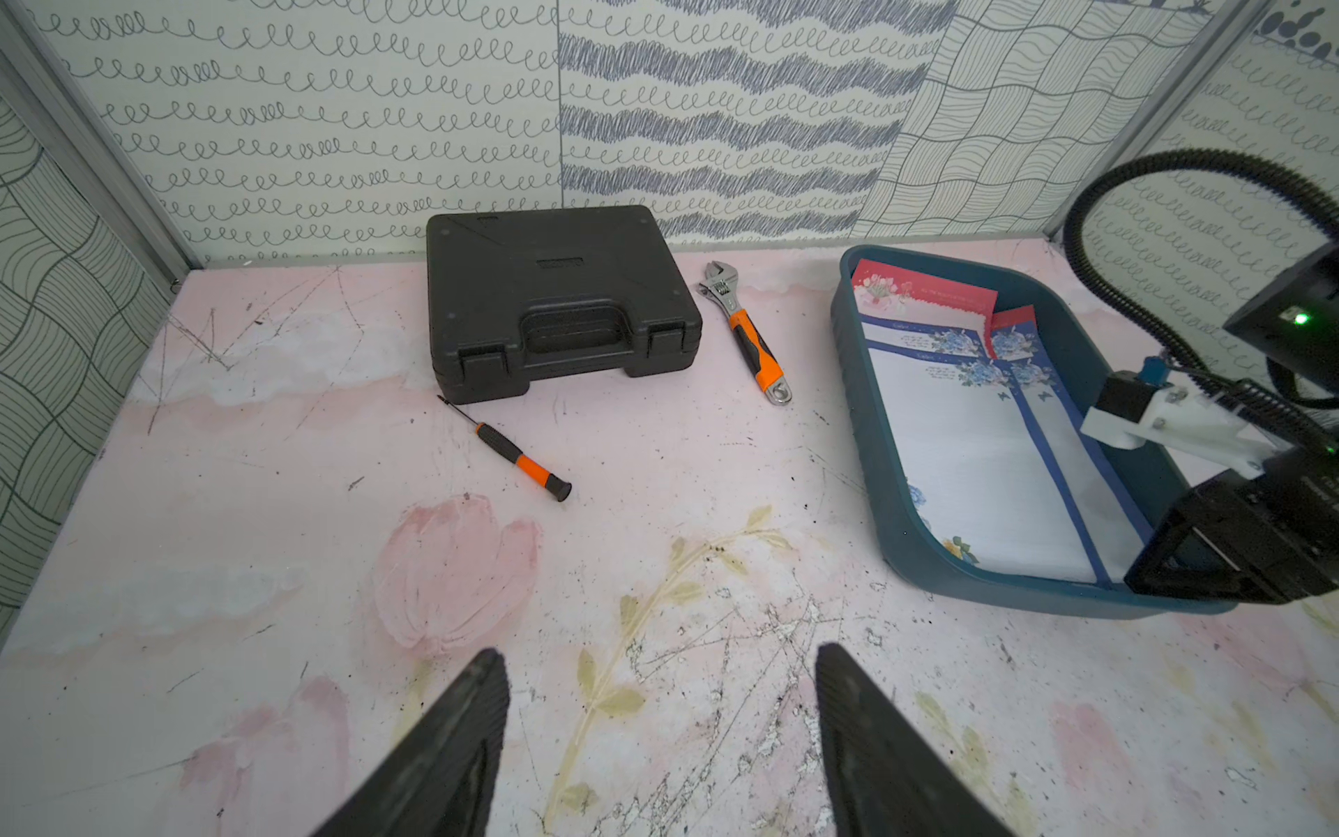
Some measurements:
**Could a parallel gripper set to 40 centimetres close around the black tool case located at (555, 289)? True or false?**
true

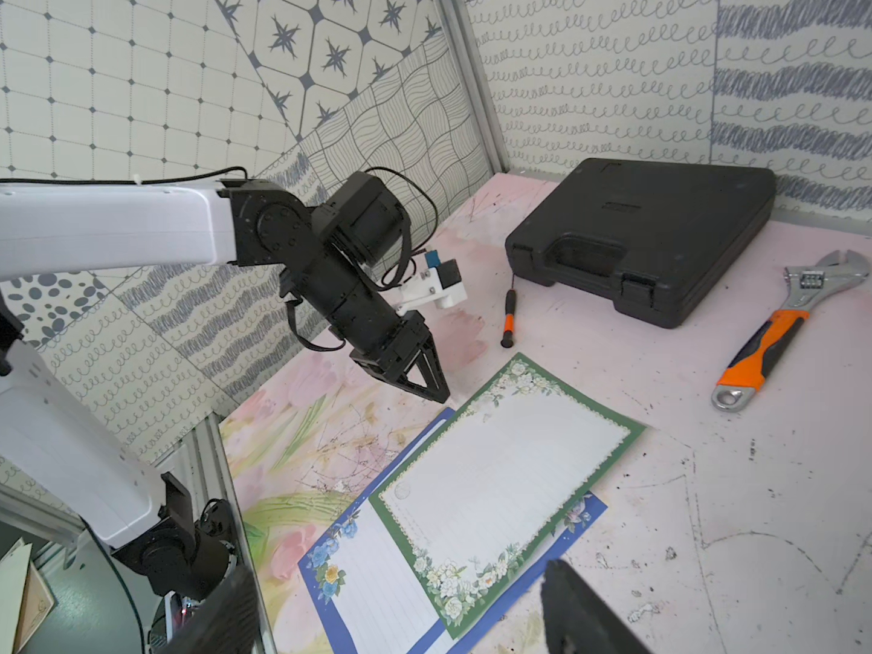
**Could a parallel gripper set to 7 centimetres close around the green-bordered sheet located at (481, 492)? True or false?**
false

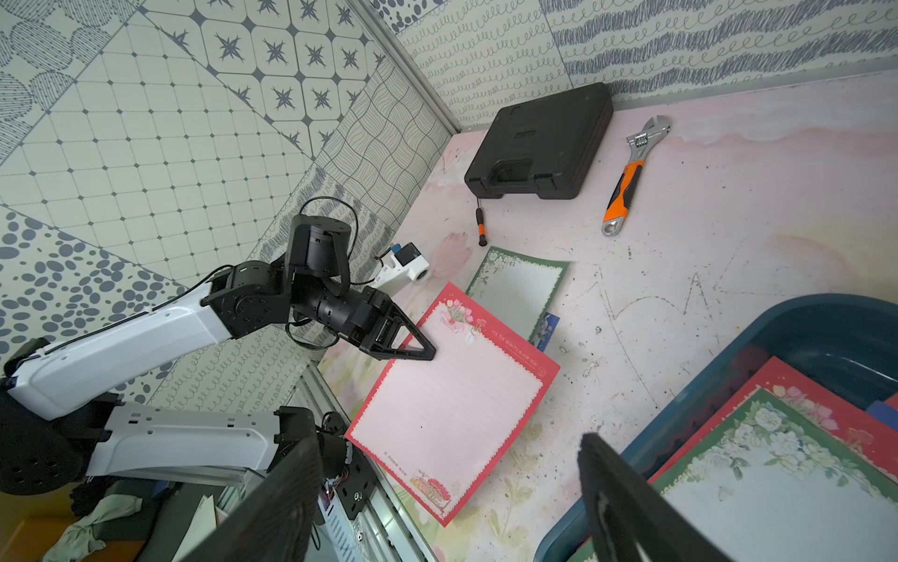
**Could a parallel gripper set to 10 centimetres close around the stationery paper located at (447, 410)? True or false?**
false

